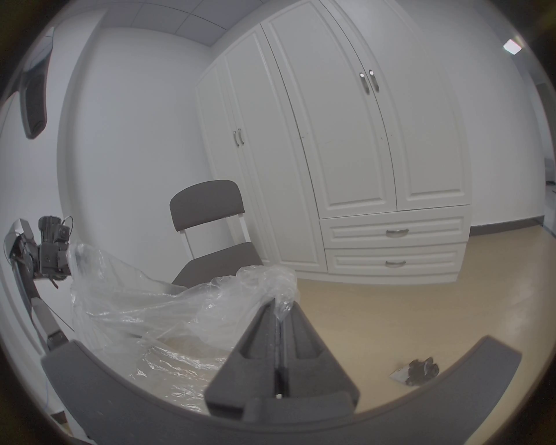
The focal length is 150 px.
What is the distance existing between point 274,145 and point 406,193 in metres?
0.714

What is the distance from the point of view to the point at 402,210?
0.573m

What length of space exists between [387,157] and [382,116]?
0.183m

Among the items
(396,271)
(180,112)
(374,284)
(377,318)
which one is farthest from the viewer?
(180,112)

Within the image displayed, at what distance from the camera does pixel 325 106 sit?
1.923ft

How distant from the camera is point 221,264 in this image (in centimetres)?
58.2

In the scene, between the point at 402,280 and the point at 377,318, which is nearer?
the point at 377,318

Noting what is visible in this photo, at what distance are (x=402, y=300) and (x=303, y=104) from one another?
1124 mm

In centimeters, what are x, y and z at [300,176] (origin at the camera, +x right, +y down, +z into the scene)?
(12.0, -25.1, 78.4)

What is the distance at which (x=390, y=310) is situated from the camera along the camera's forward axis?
56.9 cm

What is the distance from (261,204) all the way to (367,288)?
0.852m

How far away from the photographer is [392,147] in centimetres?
51.1

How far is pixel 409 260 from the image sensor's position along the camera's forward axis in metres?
0.614

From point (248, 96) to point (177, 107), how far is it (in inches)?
28.76

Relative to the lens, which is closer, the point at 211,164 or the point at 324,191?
the point at 324,191

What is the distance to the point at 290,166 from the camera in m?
0.791

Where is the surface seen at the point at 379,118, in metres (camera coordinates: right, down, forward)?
(0.440, -0.453, 0.490)

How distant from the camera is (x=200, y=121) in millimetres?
1022

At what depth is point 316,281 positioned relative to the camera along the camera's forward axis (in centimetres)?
98.6

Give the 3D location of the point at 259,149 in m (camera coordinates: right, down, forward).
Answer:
(-0.111, -0.442, 0.849)

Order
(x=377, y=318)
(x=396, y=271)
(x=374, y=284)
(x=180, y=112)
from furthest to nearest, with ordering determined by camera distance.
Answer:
(x=180, y=112) → (x=374, y=284) → (x=396, y=271) → (x=377, y=318)

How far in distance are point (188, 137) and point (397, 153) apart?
4.780 feet

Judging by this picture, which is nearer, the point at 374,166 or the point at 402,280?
the point at 374,166
